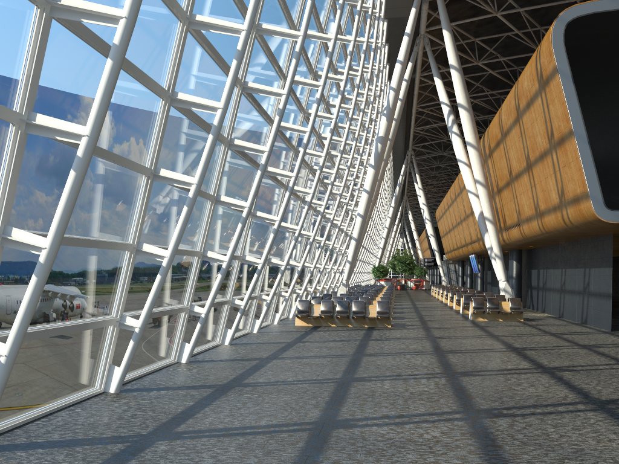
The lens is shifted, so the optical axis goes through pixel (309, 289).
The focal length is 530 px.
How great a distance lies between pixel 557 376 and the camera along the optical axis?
9.33 metres

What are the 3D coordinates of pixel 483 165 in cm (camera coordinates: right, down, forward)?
(763, -547, 2339)

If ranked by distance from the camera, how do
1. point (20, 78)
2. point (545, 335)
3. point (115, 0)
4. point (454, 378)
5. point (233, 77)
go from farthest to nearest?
point (545, 335) → point (454, 378) → point (233, 77) → point (115, 0) → point (20, 78)

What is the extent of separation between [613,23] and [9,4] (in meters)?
14.5

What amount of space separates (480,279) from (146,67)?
35.6 meters

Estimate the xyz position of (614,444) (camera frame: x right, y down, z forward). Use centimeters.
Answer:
(320, 162, 560)

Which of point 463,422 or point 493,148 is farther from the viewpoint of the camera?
point 493,148

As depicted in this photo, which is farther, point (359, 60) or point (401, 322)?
point (359, 60)

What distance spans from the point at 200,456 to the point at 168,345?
5.33 meters

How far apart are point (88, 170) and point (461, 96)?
20035mm

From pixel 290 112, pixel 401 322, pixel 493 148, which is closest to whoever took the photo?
pixel 290 112

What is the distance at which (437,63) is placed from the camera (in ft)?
126

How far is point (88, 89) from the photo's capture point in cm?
599

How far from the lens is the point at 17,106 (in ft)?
16.6

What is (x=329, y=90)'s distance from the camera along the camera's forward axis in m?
18.1

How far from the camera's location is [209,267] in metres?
11.3

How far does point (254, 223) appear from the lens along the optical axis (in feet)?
45.0

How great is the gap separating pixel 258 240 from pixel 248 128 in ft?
12.4

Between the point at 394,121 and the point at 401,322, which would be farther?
the point at 394,121

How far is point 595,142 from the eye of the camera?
61.0 feet

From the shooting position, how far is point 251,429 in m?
6.10

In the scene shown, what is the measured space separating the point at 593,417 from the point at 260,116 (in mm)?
8962

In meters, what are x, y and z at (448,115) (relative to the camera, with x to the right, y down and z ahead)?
(7.09, -8.90, 27.23)
